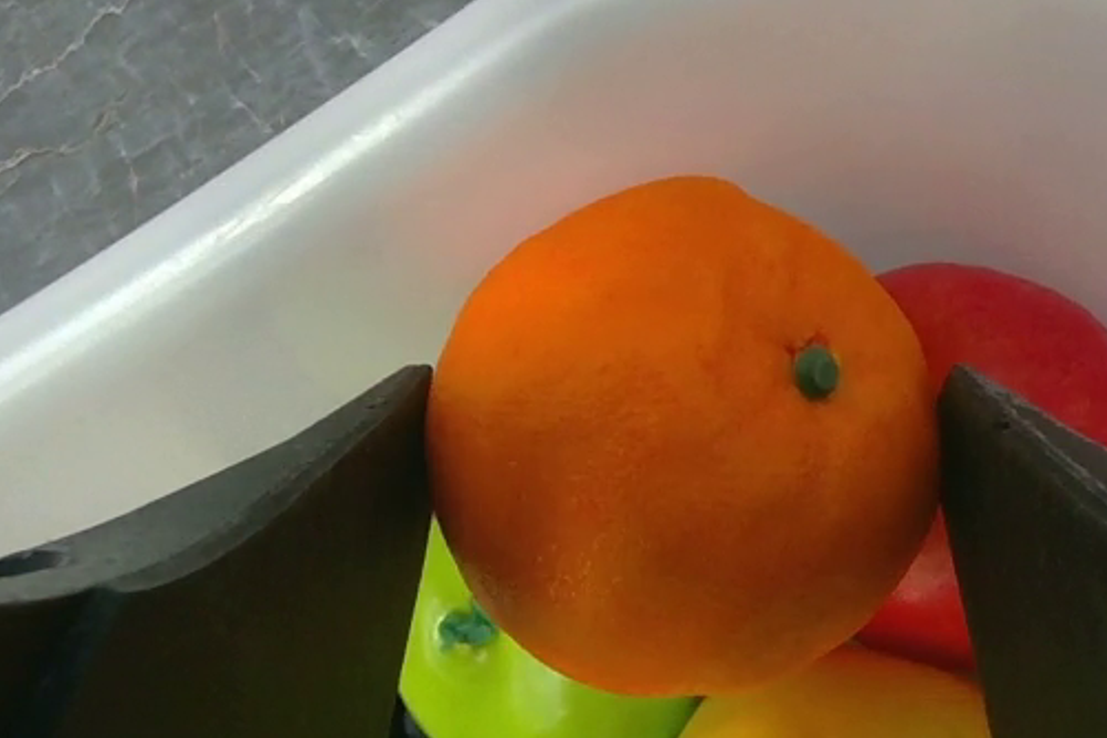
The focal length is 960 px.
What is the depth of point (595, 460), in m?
0.11
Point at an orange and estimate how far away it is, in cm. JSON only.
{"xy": [686, 405], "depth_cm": 11.2}
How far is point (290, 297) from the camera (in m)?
0.14
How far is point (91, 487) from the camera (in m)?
0.15
